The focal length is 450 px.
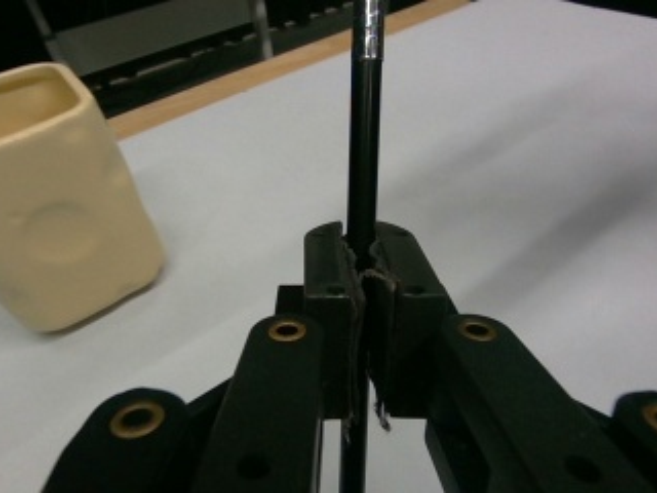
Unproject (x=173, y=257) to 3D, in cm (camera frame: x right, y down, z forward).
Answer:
(-9.7, 0.7, 27.6)

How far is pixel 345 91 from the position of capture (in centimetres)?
42.0

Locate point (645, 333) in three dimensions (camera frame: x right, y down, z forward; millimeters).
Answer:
(152, 42, 217)

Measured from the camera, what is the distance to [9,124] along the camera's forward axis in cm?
23.3

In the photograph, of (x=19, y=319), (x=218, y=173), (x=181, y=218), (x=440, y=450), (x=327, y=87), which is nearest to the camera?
(x=440, y=450)

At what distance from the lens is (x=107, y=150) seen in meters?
0.20

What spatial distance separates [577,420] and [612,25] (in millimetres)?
566

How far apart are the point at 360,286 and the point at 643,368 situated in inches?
7.26

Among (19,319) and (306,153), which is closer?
(19,319)

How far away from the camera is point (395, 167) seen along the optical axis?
1.075 feet

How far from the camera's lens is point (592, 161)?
0.32 meters

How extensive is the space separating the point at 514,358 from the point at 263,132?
34.1 centimetres

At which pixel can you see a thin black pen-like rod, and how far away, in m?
(362,132), 0.097 m

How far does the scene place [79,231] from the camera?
0.21 metres

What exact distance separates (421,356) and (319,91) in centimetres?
38.2

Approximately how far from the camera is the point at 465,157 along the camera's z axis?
33.0 cm

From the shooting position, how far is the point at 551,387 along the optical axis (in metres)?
0.06

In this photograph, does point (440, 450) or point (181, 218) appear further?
point (181, 218)
